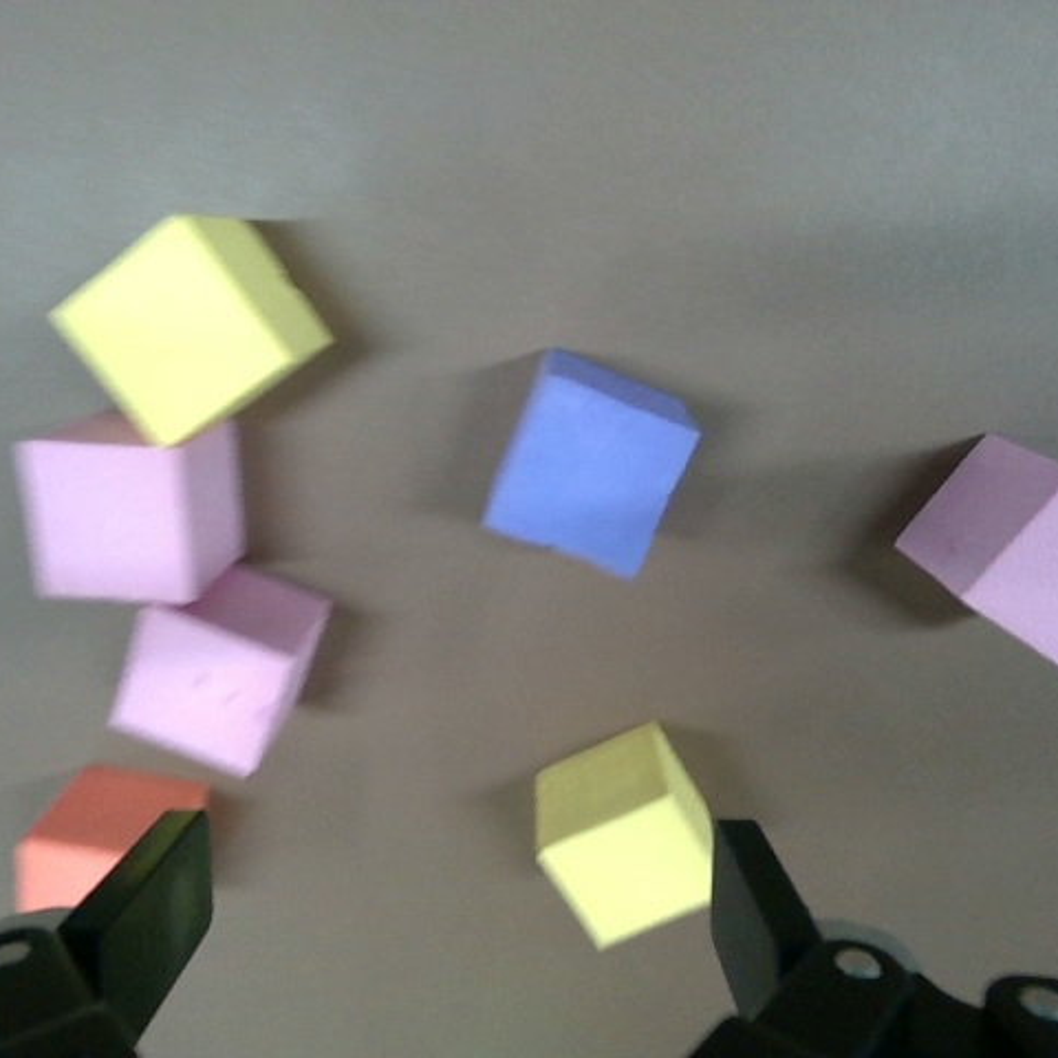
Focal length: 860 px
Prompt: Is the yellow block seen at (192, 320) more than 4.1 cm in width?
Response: yes

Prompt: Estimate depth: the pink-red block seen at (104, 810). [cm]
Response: 40.5

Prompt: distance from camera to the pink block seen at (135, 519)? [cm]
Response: 32.3

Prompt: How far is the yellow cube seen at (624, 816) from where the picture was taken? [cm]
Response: 36.0

